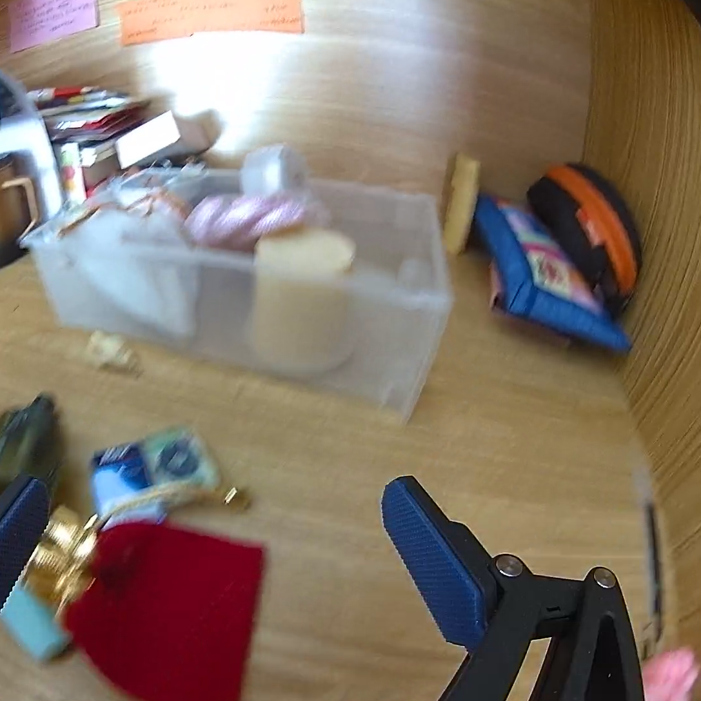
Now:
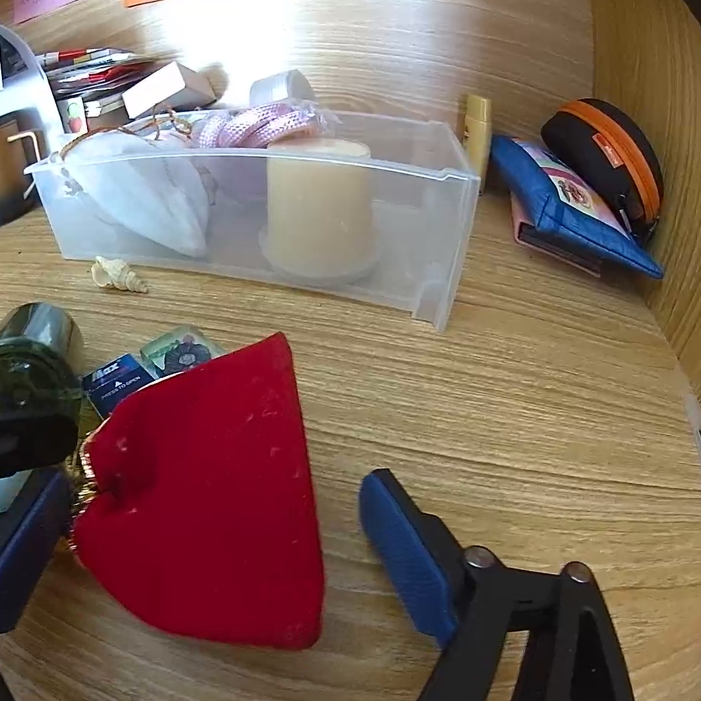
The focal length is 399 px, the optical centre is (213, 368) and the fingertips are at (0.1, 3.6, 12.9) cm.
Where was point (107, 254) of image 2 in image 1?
[102, 326]
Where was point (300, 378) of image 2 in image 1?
[275, 469]
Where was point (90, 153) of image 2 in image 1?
[87, 236]
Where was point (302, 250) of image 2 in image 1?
[282, 345]
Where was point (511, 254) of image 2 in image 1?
[484, 328]
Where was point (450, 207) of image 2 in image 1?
[422, 321]
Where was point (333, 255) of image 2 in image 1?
[310, 350]
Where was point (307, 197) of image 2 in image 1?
[291, 305]
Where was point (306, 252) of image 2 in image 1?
[286, 346]
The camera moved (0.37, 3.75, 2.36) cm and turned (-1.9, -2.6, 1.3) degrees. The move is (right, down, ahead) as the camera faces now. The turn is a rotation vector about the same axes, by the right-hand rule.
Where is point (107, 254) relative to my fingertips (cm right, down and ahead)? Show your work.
Same point in image 1: (102, 326)
Lens distortion: too large to triangulate
Depth ≈ 24.8 cm
Right of the camera ≈ -7.0 cm
Down from the camera ≈ -7.5 cm
From the fingertips = (right, down, depth) - fingertips = (-7.0, -7.5, 24.8) - (0.1, 3.6, 12.9) = (-7.1, -11.1, 11.9) cm
Would closing now pinch that exact spot? no
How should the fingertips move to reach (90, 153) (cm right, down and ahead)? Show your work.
Same point in image 1: (87, 236)
Lens distortion: too large to triangulate
Depth ≈ 19.4 cm
Right of the camera ≈ -6.9 cm
Down from the camera ≈ -12.1 cm
From the fingertips = (right, down, depth) - fingertips = (-6.9, -12.1, 19.4) - (0.1, 3.6, 12.9) = (-7.0, -15.7, 6.5) cm
Would closing now pinch that exact spot? no
